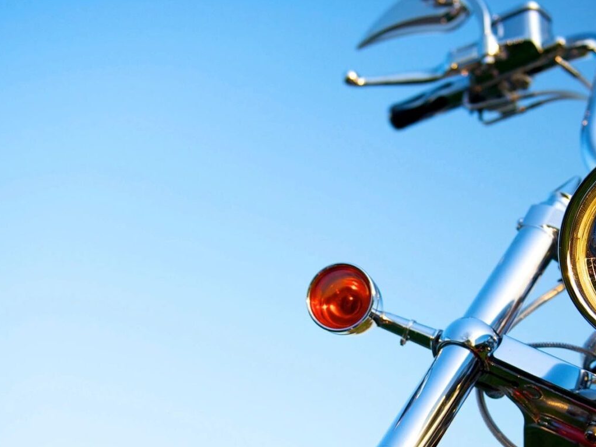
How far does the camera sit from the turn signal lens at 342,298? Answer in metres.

1.399 m.

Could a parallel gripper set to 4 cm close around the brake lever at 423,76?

Yes.

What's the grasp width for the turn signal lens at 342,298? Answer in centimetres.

6.5 cm.

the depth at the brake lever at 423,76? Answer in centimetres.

185.9 cm.

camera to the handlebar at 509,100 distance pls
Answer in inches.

74.7 in.

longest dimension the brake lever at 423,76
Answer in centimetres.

17.3 cm.

